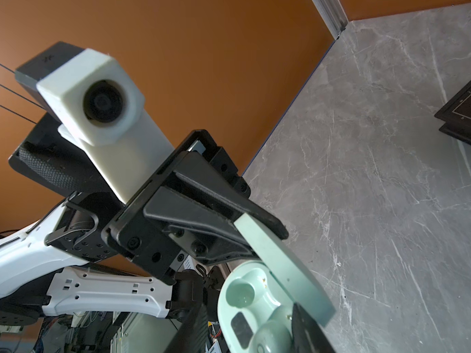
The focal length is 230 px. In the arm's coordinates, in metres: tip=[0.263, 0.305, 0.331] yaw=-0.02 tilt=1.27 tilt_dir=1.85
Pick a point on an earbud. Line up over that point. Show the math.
Earbud: at (269, 351)
Spot straight below the gripper: (266, 319)
Offset right in the image ≈ 0.002 m
Offset up in the image ≈ -0.012 m
Image right, in the arm's axes = (cos(yaw), sin(yaw)) = (cos(-0.02), sin(-0.02)) = (1.000, -0.020)
Image up, in the arm's axes = (-sin(yaw), cos(yaw)) = (0.020, 1.000)
Move = offset right × image right + offset up × image up = 0.002 × (1.000, -0.020) + (-0.012) × (0.020, 1.000) = (0.002, -0.012) m
Target = tip + move = (0.263, 0.305) + (0.002, -0.012) = (0.265, 0.293) m
Distance to move = √(0.002² + (-0.012)²) = 0.012 m
Lined up before moving (within 0.02 m)? 0.012 < 0.02, so yes
